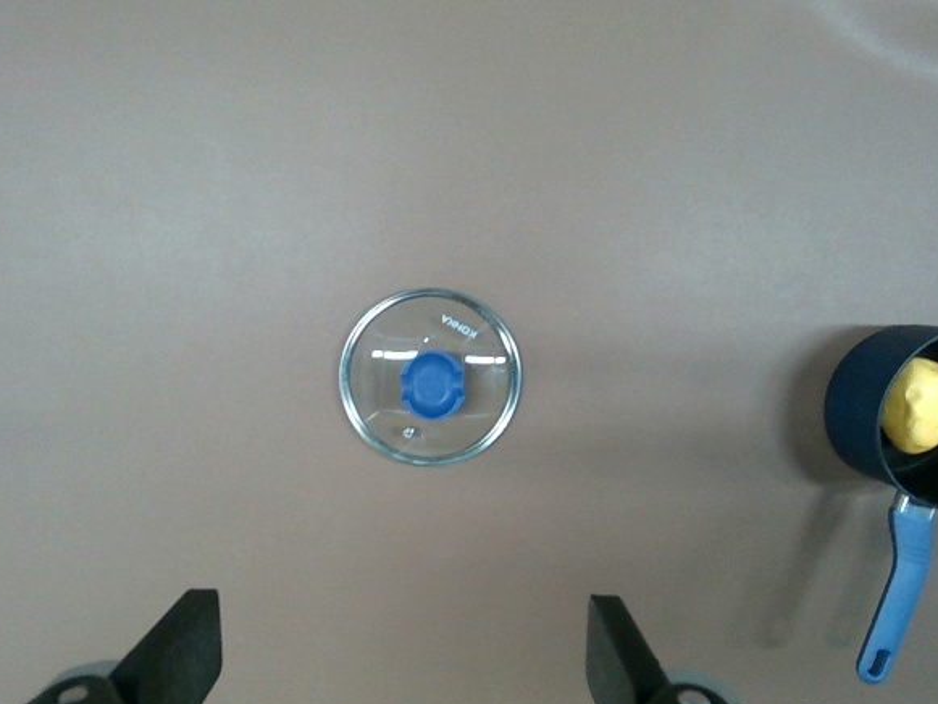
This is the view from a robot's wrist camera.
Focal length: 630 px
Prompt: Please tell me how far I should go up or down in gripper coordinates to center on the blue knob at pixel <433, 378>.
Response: 0.042 meters up

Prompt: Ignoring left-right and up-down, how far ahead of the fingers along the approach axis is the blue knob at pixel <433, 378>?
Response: 0.389 meters

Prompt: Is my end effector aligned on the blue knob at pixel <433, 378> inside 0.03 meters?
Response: no

